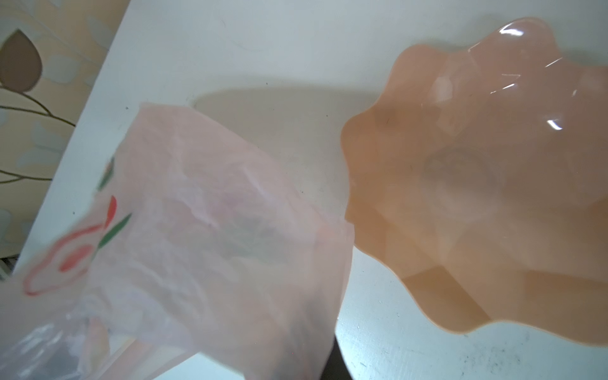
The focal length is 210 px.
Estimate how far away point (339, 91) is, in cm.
30.3
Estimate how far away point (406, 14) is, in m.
0.294
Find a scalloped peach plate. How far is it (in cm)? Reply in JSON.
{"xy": [476, 151], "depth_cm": 23.2}
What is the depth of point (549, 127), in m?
0.207
